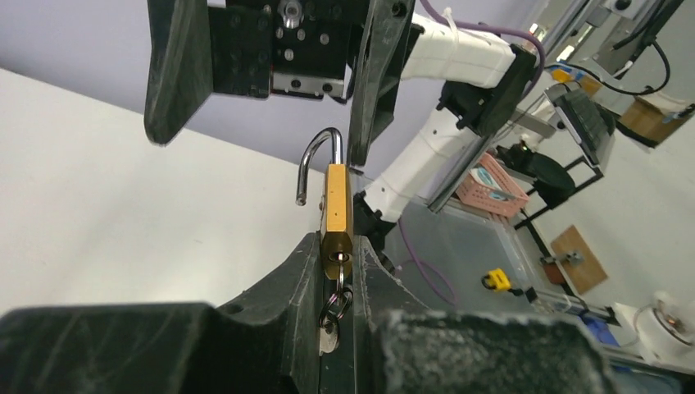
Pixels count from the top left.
lens-to-surface at (380, 212) distance (cm): 56.8
lens-to-surface at (264, 93) distance (cm): 21.7
lens-to-surface at (409, 256) distance (cm): 77.5
lens-to-surface at (652, 102) distance (cm): 237.5
lens-to-surface at (84, 287) distance (cm): 46.0
lens-to-surface at (641, 41) distance (cm): 54.2
the surface at (97, 203) depth from viewpoint (cm): 55.7
